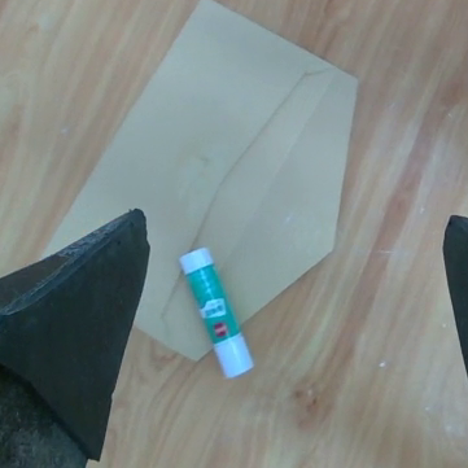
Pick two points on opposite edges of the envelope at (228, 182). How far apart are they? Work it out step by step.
Actual size ≈ 21.8 cm
Endpoints: (140, 328), (308, 54)
Apparent size = √((308 − 140)² + (328 − 54)²) = 321 px
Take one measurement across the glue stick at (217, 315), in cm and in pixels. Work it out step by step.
Actual size ≈ 8.2 cm
Endpoints: (192, 251), (241, 374)
Apparent size = √((241 − 192)² + (374 − 251)²) = 132 px
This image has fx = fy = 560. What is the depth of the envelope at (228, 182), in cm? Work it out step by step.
Depth = focal length × actual size / apparent size = 560 × 21.8 / 321 = 38.0 cm
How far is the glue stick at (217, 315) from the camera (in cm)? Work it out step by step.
Depth = focal length × actual size / apparent size = 560 × 8.2 / 132 = 34.8 cm
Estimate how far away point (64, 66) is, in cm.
39.8
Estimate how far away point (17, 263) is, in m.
0.38
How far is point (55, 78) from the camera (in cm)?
39.6
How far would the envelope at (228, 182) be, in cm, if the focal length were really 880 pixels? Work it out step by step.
Depth = focal length × actual size / apparent size = 880 × 21.8 / 321 = 59.8 cm
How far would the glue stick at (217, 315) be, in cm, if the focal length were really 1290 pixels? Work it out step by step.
Depth = focal length × actual size / apparent size = 1290 × 8.2 / 132 = 80.1 cm
